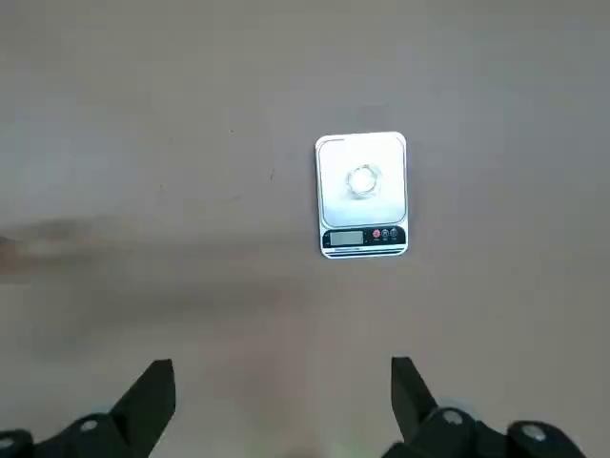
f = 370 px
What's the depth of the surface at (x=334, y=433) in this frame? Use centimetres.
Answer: Maybe 69.1 cm.
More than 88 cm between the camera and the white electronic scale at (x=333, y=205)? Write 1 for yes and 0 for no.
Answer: 0
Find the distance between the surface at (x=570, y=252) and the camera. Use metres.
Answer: 0.638 m or so.
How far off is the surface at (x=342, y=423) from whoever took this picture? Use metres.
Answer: The depth is 0.687 m.
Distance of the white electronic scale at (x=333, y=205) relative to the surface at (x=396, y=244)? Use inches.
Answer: Just about 5.0 in.
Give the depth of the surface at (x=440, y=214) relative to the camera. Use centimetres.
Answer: About 63.3 cm.
